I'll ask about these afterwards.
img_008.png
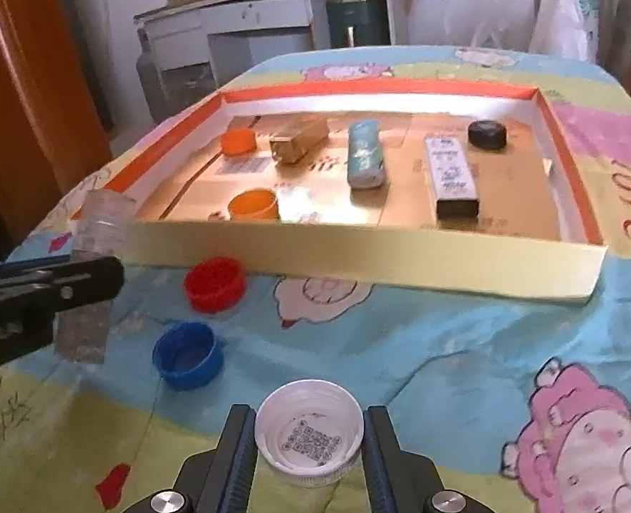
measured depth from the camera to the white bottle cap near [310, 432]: 0.113 metres
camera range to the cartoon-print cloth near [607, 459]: 0.118 metres
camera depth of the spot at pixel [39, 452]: 0.155 metres
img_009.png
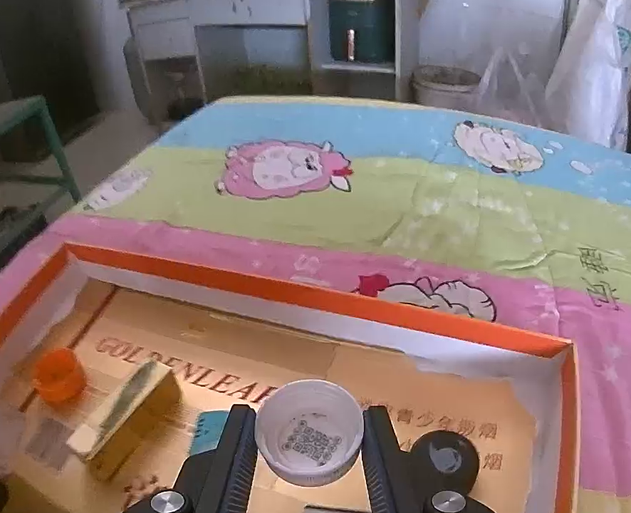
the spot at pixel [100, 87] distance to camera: 2.525 metres
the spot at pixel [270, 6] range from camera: 1.424 metres
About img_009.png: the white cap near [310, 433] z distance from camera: 0.114 metres
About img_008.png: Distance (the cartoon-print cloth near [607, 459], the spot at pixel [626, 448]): 0.010 metres
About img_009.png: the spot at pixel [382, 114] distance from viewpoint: 0.452 metres
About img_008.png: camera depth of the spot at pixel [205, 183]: 0.315 metres
